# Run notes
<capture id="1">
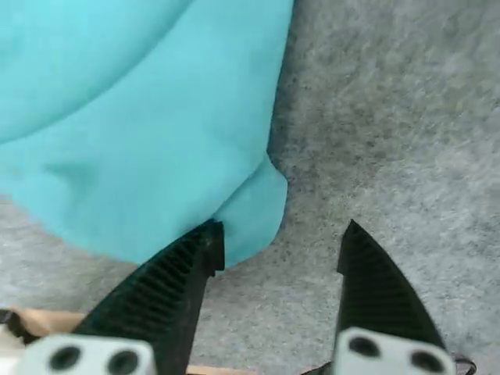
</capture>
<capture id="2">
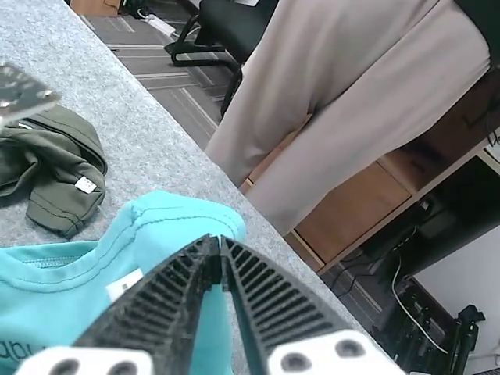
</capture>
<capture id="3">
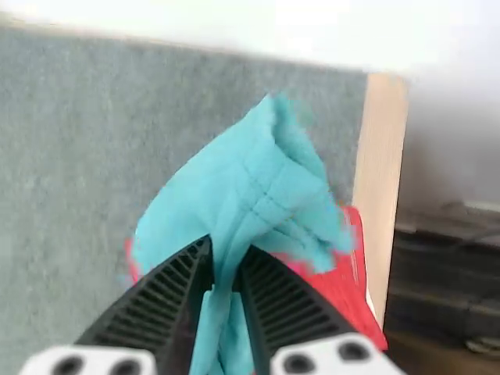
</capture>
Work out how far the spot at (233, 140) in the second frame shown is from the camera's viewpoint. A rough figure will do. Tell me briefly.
Looks like 70 cm.
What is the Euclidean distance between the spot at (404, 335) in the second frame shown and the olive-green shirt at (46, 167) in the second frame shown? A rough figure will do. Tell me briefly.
Close to 104 cm.
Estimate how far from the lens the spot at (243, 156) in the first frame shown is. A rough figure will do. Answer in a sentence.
Its depth is about 14 cm.
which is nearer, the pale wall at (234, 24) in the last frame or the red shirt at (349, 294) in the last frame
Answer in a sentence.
The red shirt is closer.
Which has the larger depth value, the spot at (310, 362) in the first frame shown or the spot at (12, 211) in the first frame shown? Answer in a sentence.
The spot at (310, 362) in the first frame shown is further away.
